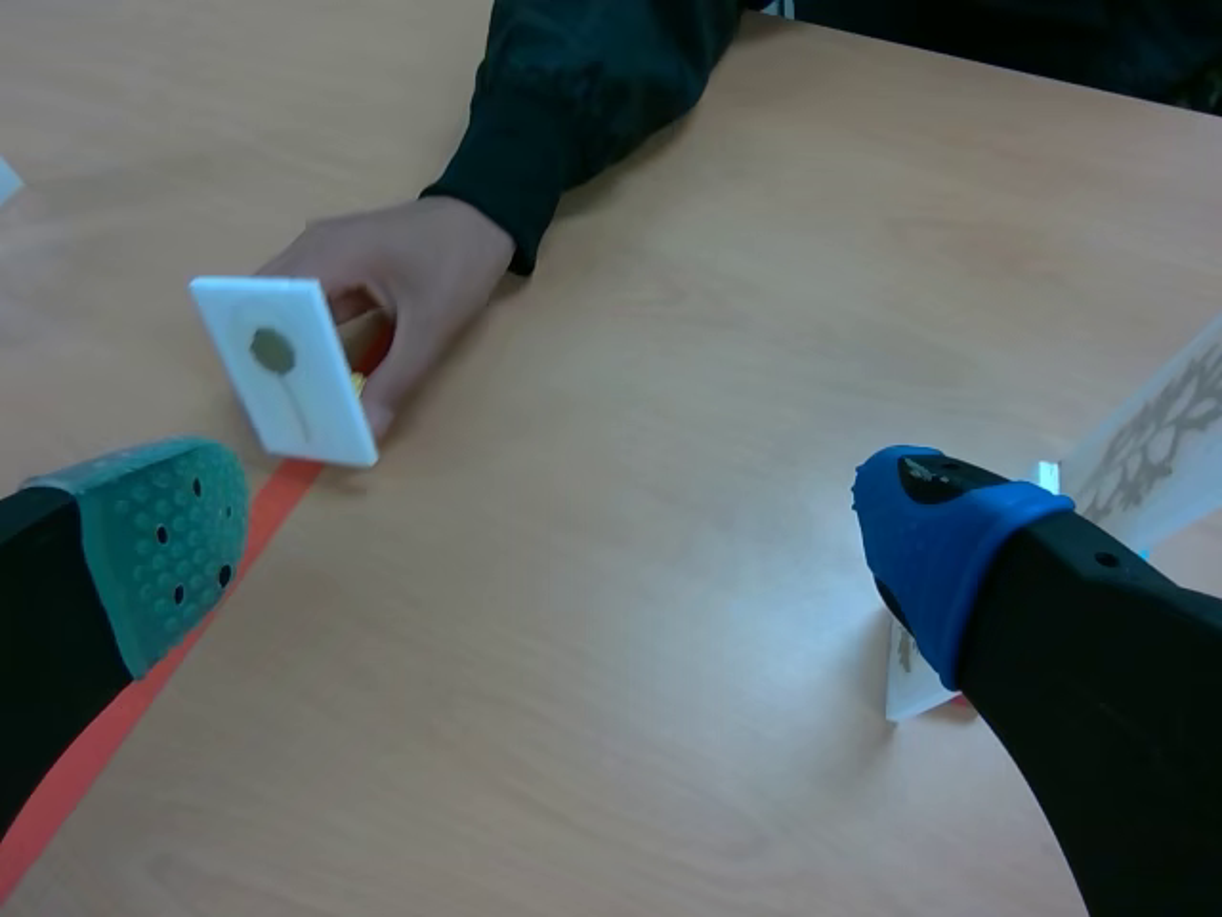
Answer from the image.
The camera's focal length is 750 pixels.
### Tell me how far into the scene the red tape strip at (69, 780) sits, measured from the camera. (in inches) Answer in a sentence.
Measured from the camera, the red tape strip at (69, 780) is 11.3 in away.

